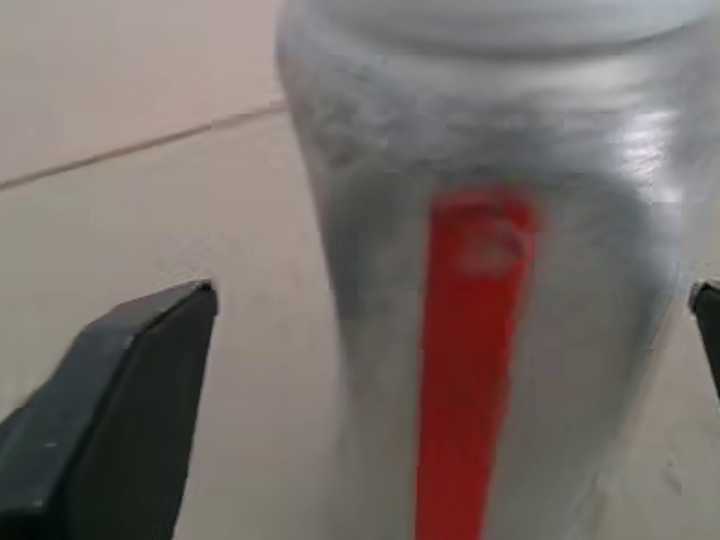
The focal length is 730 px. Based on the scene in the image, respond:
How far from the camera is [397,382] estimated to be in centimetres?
8.9

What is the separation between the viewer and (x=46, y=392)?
0.228ft

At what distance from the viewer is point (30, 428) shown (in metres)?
0.07

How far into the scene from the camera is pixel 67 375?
71 millimetres

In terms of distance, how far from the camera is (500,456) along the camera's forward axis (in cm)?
9.5

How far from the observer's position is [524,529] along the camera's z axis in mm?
107

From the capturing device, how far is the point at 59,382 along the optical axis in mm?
71

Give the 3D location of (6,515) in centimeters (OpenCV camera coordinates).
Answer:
(-2.8, 2.0, 5.8)

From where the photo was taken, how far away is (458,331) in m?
0.08

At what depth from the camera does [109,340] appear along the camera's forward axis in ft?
0.25
